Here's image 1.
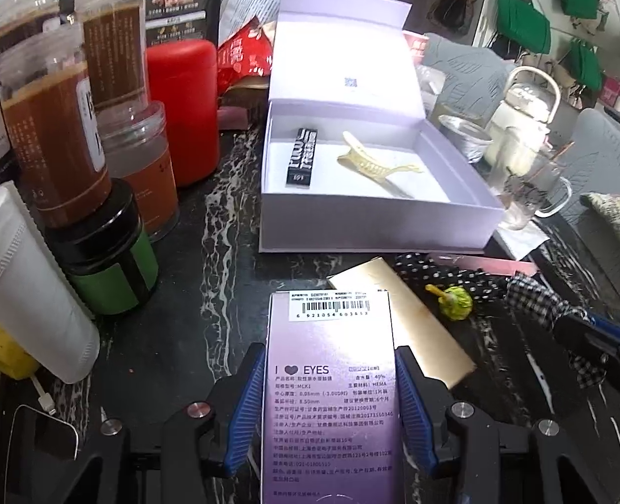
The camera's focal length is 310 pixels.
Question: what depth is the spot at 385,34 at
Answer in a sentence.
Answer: Relative to the camera, the spot at 385,34 sits at a depth of 16.3 in.

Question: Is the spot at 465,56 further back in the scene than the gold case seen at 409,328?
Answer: Yes.

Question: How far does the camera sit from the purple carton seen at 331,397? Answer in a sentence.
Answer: The purple carton seen at 331,397 lies at roughly 3.8 in from the camera.

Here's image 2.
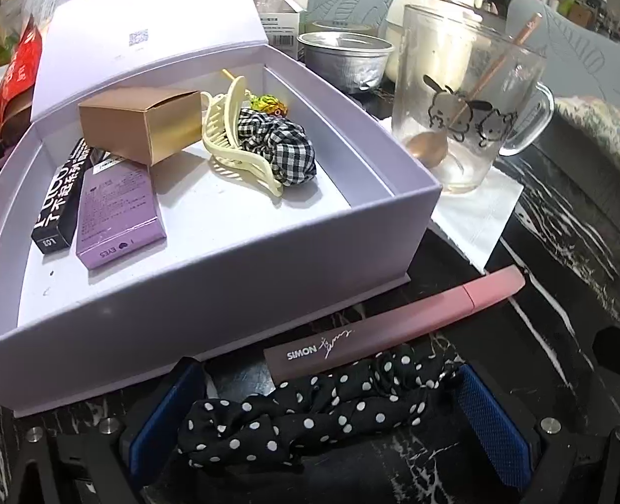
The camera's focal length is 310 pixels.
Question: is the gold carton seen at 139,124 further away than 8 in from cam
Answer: No.

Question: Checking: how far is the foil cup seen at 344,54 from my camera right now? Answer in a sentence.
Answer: The estimated depth of the foil cup seen at 344,54 from the camera is 8.9 in.

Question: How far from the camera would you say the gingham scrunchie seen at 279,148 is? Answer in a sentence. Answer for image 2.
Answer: Along the camera's viewing axis, the gingham scrunchie seen at 279,148 is 5.9 in out.

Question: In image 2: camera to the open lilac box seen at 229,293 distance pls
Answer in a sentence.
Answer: Along the camera's viewing axis, the open lilac box seen at 229,293 is 3.5 in out.

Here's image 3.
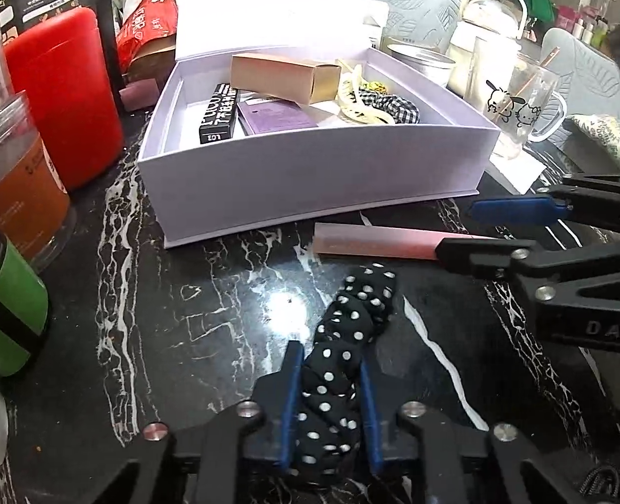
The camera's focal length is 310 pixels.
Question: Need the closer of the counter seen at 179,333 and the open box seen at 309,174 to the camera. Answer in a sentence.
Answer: Of the counter seen at 179,333 and the open box seen at 309,174, the lower depth value goes to the counter.

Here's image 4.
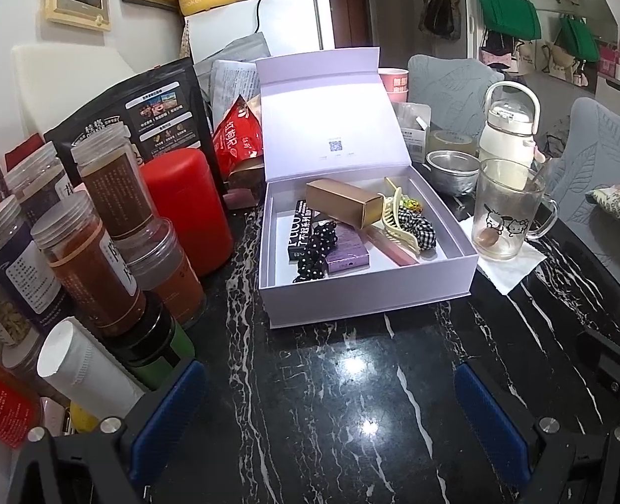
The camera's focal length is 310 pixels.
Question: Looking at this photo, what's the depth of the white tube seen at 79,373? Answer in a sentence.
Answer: The range from the camera to the white tube seen at 79,373 is 6.3 in.

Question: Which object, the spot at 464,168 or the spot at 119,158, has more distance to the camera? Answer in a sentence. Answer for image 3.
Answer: Of the spot at 464,168 and the spot at 119,158, the more distant from the viewpoint is the spot at 119,158.

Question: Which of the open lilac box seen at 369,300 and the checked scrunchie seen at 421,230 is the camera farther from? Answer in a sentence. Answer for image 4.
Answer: In terms of distance to the camera, between the open lilac box seen at 369,300 and the checked scrunchie seen at 421,230 the larger belongs to the checked scrunchie.

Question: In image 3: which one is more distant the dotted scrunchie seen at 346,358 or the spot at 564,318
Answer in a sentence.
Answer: Of the pair the dotted scrunchie seen at 346,358 and the spot at 564,318, the one farther out is the dotted scrunchie seen at 346,358.

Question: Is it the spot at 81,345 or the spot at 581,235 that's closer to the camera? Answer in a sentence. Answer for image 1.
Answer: Out of the spot at 81,345 and the spot at 581,235, closest to the camera is the spot at 81,345.

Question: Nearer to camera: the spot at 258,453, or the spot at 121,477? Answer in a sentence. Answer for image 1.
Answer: The nearer to the camera, of the spot at 258,453 and the spot at 121,477, is the spot at 121,477.

